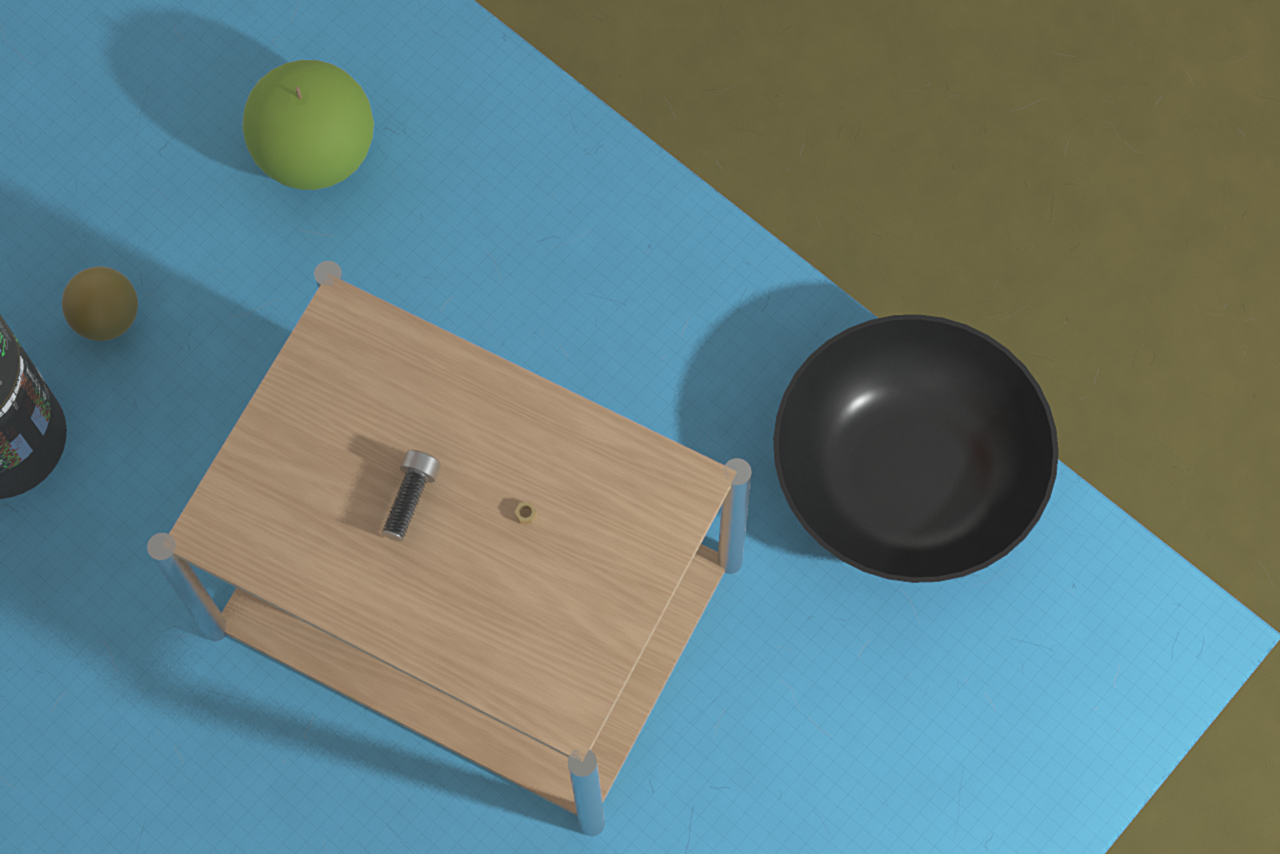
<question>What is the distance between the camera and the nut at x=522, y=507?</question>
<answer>1.22 m</answer>
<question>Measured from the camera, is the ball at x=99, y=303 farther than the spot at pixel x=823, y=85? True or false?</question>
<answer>False</answer>
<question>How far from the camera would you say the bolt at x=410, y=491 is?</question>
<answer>1.22 m</answer>
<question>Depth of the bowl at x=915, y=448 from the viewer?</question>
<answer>1.40 m</answer>
